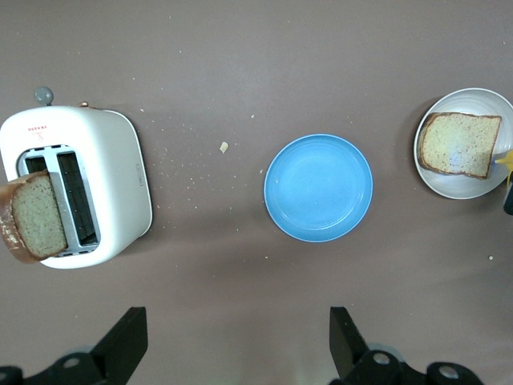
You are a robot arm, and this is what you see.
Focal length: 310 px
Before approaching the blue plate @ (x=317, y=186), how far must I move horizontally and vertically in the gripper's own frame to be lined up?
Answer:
To center the blue plate @ (x=317, y=186) on the tool axis, the gripper moves 4.7 inches to the right and 1.7 inches up.
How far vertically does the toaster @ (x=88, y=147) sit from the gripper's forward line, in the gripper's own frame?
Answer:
About 4.1 inches up.
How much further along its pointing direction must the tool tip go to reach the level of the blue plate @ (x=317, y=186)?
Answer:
16.5 inches more.
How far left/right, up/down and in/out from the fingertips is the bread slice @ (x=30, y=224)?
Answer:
10.4 inches to the left, 0.4 inches up and 8.1 inches forward from the fingertips.
